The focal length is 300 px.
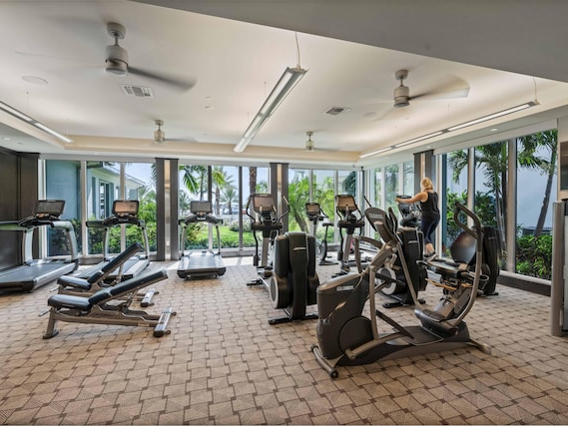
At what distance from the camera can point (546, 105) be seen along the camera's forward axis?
4.02 m

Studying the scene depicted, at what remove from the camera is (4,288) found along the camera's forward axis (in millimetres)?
4793

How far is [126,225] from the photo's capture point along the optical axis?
26.6 ft

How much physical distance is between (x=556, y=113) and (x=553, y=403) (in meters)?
3.91

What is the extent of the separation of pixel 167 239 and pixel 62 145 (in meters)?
3.20

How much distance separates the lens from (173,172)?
26.5 feet

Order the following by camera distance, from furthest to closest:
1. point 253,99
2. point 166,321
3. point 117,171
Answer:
point 117,171 > point 253,99 > point 166,321

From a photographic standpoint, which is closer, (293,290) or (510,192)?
(293,290)

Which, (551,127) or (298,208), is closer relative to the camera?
(551,127)

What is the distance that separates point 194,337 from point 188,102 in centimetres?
339

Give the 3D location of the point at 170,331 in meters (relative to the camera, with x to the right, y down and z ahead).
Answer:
(-1.30, 1.36, 3.41)

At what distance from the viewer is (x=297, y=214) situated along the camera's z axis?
31.6 feet

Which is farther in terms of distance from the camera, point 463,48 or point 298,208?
point 298,208

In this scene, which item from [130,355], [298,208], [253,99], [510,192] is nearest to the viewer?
[130,355]

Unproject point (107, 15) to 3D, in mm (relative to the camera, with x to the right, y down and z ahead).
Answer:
(-1479, -1654, 2492)

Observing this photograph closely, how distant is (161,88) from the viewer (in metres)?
4.04

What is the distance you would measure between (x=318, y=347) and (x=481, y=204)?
199 inches

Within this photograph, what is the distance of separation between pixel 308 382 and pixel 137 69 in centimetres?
372

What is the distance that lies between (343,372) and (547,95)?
4.50 metres

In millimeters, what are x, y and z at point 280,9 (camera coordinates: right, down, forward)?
(-25, -1302, 1901)

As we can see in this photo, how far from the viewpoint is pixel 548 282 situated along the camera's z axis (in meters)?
4.73

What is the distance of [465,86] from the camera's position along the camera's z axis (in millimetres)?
3821

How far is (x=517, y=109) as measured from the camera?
382 cm
